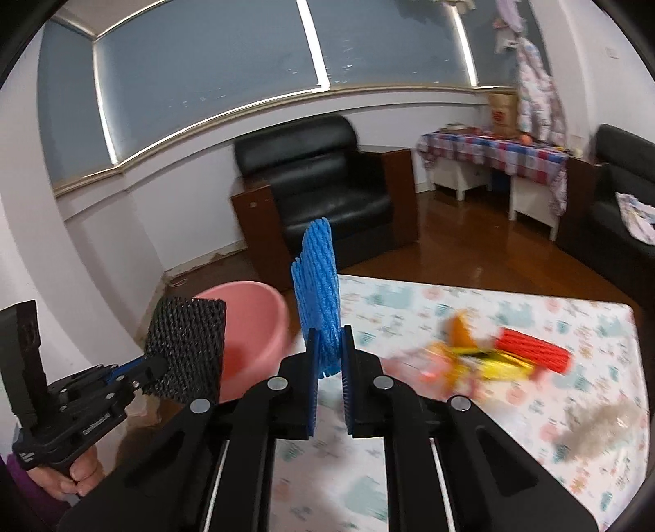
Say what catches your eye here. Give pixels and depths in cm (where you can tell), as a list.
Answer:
- checked side table (491, 147): 122.6 cm
- clear plastic wad (598, 426)
- black armchair (328, 188): 139.9 cm
- pink bin (254, 323): 43.9 cm
- blue foam net (319, 278)
- black net (186, 348)

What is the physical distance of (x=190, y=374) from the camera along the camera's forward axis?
6.48 inches

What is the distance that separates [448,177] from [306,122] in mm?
1198

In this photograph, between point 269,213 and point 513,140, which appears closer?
point 269,213

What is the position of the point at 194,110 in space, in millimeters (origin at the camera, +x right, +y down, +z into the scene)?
(-887, -1056, 1245)

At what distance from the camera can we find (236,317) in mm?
433

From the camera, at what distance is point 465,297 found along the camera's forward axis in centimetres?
30.1

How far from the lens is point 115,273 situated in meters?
1.05

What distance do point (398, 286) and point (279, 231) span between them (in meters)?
0.82

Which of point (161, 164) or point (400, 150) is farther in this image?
point (161, 164)

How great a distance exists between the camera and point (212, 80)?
117.2cm

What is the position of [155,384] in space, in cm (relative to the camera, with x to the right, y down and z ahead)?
(-14.0, 9.2, 15.4)

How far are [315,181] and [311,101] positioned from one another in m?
0.61

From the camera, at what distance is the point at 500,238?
1.23 metres

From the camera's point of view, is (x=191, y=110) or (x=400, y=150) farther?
(x=191, y=110)

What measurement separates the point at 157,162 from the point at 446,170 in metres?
2.17

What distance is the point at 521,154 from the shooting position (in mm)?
1029

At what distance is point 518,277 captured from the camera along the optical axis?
95.4 centimetres
